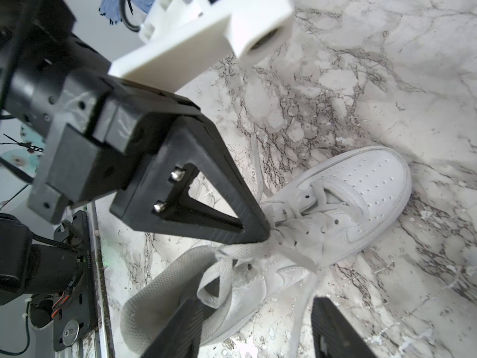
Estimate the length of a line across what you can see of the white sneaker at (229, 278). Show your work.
Physical size: about 26.7 cm
Edge pixels: (128, 345), (406, 163)
Size in pixels = sqrt((406 - 128)^2 + (345 - 163)^2) = 332 px
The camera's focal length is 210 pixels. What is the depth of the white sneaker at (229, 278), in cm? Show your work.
Distance from the camera = focal length * physical size / size in pixels = 210 * 26.7 / 332 = 16.9 cm
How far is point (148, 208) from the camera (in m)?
0.109
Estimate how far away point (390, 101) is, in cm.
27.4
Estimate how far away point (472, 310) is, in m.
0.181
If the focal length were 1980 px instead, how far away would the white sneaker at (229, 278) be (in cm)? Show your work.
Distance from the camera = focal length * physical size / size in pixels = 1980 * 26.7 / 332 = 159.2 cm
